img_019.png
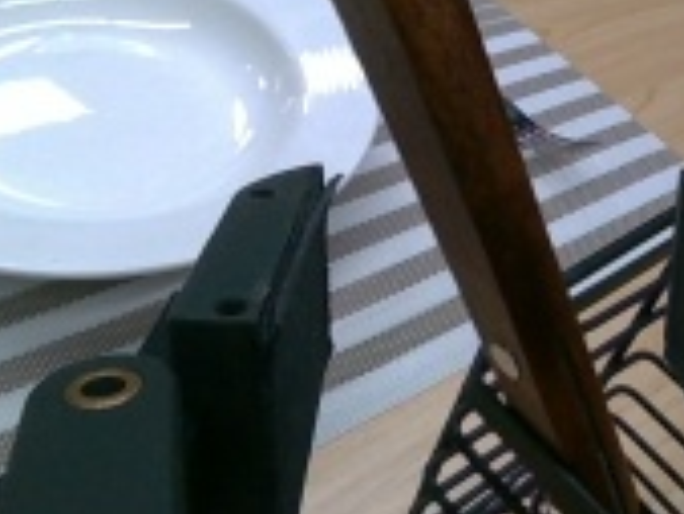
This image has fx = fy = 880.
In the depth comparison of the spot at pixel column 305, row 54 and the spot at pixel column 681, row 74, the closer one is the spot at pixel column 305, row 54.
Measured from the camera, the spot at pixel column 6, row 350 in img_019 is 28.0 cm away.
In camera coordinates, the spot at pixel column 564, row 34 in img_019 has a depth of 46.5 cm.
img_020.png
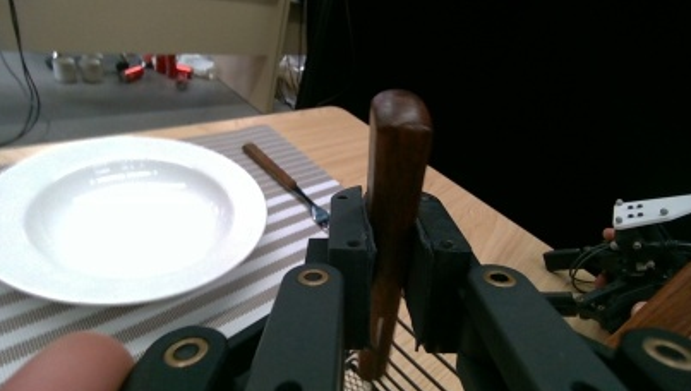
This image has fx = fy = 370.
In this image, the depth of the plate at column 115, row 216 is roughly 33.5 cm.
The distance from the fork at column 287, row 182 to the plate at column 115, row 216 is 17.6 cm.
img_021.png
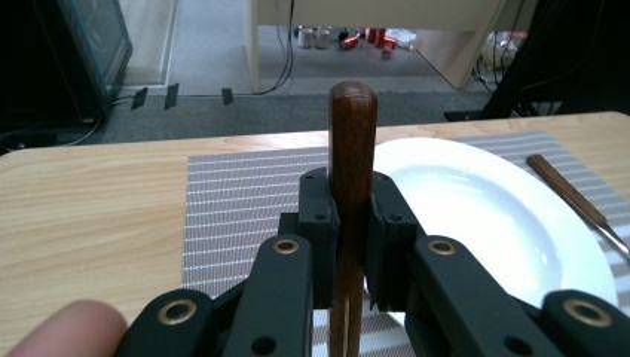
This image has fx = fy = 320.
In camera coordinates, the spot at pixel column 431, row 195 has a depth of 30.9 cm.
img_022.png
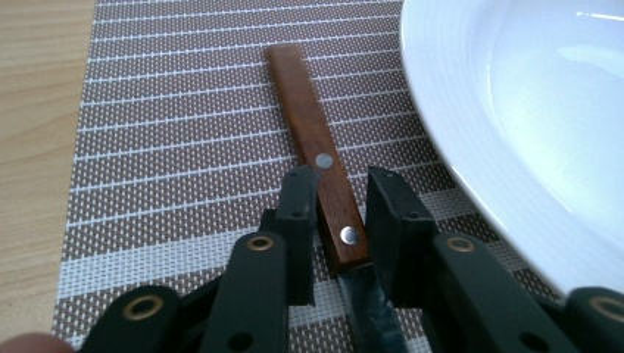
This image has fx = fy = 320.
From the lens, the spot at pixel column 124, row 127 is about 12.8 cm away.
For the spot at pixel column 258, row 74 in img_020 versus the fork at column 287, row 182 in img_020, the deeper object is the spot at pixel column 258, row 74 in img_020.
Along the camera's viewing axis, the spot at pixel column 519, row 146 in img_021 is 39.7 cm out.
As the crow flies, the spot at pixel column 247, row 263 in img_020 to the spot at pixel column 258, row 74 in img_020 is 187.2 cm.
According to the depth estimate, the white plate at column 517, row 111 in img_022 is 13.9 cm from the camera.
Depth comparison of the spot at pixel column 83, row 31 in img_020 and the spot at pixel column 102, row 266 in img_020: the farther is the spot at pixel column 83, row 31 in img_020.
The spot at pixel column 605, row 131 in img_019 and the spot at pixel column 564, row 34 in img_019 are 8.4 cm apart.
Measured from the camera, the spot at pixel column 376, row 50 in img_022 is 15.9 cm away.
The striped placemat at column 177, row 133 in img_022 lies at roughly 12.8 cm from the camera.
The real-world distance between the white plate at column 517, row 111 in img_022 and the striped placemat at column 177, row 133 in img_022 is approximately 14.5 cm.
